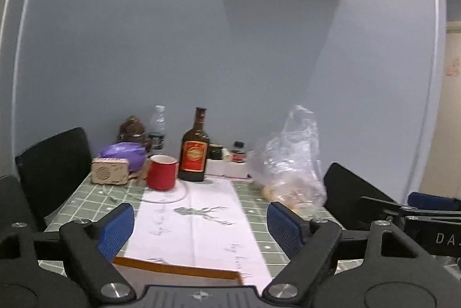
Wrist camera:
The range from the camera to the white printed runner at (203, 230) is 0.665 m.
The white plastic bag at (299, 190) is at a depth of 0.779 m.
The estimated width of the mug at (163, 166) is 0.087 m.
